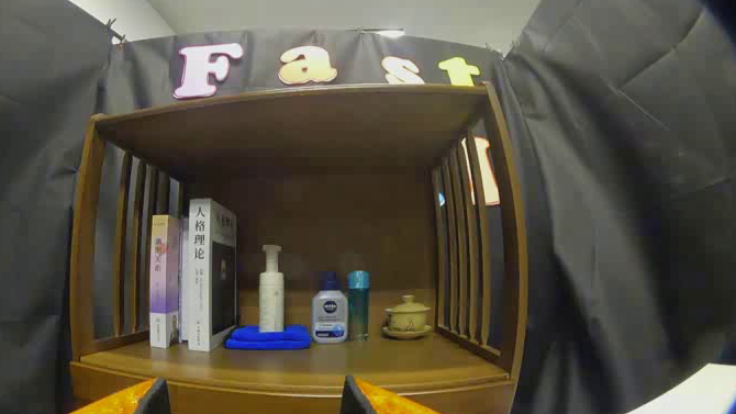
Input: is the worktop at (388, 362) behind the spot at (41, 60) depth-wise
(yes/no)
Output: no
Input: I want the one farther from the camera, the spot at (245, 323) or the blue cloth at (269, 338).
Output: spot at (245, 323)
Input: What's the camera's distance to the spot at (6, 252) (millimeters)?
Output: 564
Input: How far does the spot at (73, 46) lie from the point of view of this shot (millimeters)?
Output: 1010
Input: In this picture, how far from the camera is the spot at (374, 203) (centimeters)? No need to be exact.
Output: 75
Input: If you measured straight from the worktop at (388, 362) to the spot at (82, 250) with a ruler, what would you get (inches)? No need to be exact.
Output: 17
